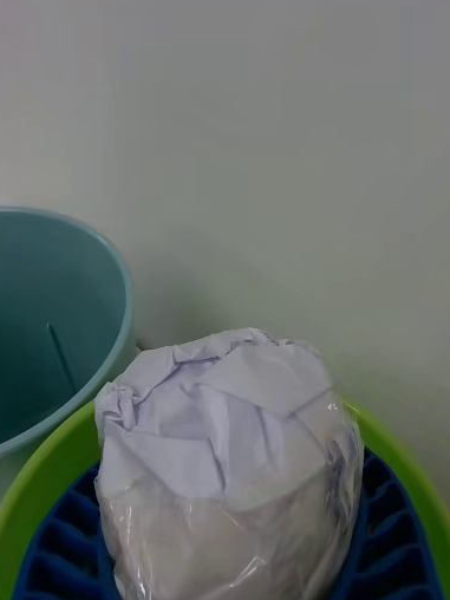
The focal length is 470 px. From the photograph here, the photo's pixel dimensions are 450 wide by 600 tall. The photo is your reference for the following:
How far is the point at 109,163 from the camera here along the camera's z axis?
371 millimetres

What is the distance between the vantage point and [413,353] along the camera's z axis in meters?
0.264

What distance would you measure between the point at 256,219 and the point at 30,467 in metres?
0.190

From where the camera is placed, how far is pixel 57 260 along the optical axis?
30.5cm

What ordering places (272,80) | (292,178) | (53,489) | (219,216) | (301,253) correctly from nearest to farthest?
(53,489) → (272,80) → (292,178) → (301,253) → (219,216)

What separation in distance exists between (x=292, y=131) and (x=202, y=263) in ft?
0.458

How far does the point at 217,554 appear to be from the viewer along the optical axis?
8.0cm

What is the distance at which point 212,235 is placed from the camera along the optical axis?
1.085ft

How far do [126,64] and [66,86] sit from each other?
0.082 metres

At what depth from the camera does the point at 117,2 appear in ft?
0.904

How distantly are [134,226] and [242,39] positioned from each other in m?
0.195

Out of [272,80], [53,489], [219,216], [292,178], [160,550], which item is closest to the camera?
[160,550]

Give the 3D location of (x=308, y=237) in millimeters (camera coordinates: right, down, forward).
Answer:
(49, -36, 272)

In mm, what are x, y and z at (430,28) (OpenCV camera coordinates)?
(78, -104, 178)

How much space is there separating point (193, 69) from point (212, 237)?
11.1cm

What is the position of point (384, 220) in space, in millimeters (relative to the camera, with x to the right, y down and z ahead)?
(80, -40, 233)

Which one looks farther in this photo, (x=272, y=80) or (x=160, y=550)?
(x=272, y=80)

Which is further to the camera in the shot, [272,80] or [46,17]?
[46,17]

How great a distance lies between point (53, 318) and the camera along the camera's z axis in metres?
0.346

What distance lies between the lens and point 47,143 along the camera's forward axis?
422 mm

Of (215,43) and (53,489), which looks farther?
(215,43)

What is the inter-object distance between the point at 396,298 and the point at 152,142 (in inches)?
7.51

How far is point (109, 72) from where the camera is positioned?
1.029 feet
